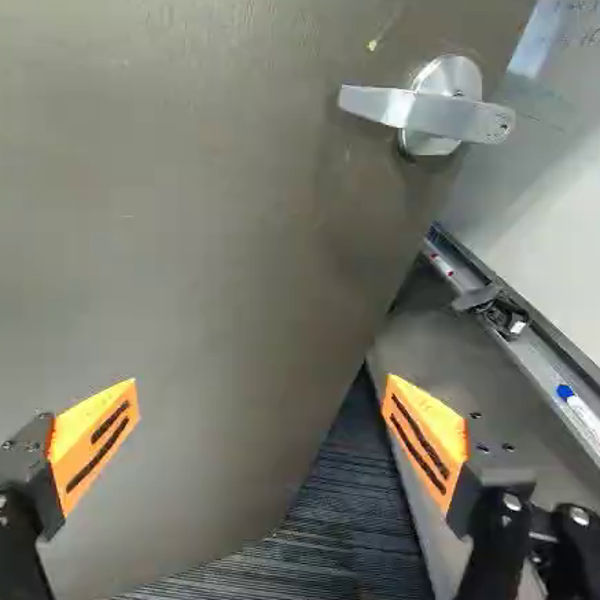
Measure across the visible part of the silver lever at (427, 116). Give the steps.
Physical size ≈ 7.5 cm
Opposite edges: (419, 73), (435, 154)
Size in the image = √((435 − 419)² + (154 − 73)²) = 83 px
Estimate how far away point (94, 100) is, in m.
0.216
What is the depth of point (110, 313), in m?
0.315
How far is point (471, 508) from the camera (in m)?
0.112
